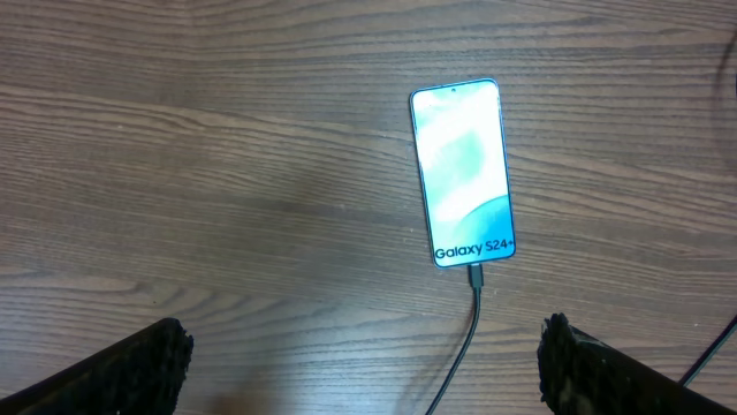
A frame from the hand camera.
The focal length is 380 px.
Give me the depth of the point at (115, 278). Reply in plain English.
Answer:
Depth: 343 millimetres.
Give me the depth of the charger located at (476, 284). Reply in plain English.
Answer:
Roughly 340 millimetres from the viewpoint.
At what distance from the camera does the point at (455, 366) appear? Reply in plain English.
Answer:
Around 349 millimetres.
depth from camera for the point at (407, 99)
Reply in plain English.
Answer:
The point at (407, 99) sits about 326 millimetres away.
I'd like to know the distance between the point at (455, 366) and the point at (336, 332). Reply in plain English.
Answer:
I'd say 115 millimetres.
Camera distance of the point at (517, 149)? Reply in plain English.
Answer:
Maybe 332 millimetres.
